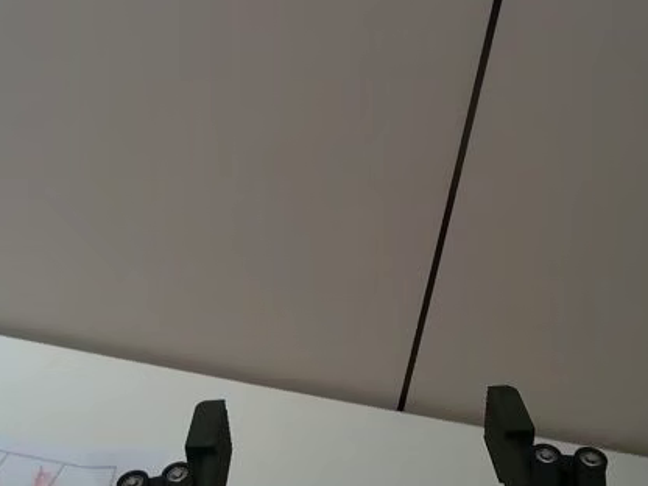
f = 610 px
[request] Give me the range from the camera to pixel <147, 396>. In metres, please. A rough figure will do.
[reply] about 0.40 meters
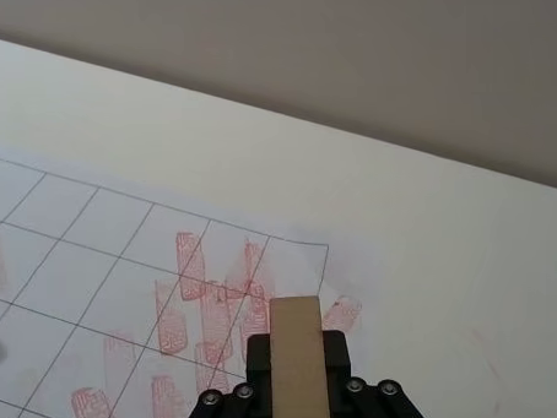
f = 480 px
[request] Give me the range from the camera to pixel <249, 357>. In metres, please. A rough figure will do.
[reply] about 0.16 meters
